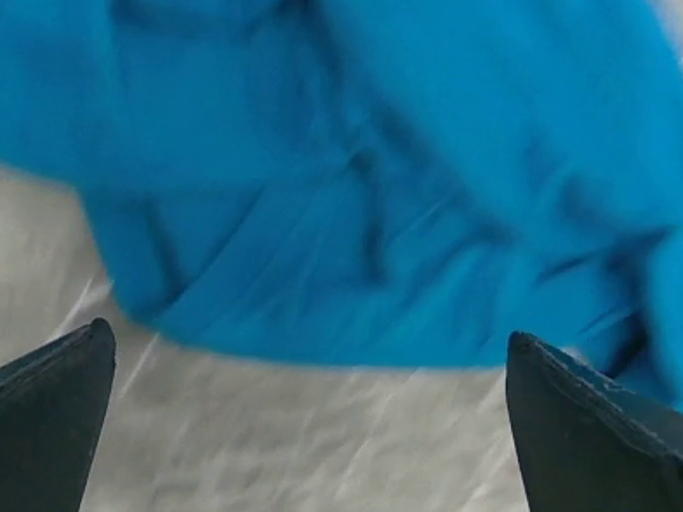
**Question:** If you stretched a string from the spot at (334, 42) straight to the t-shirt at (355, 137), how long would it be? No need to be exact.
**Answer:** Looks like 0.03m.

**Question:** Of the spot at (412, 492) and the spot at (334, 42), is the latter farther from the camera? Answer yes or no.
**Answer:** No.

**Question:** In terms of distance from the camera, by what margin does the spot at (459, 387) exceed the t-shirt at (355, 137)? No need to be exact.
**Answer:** Approximately 0.06m.

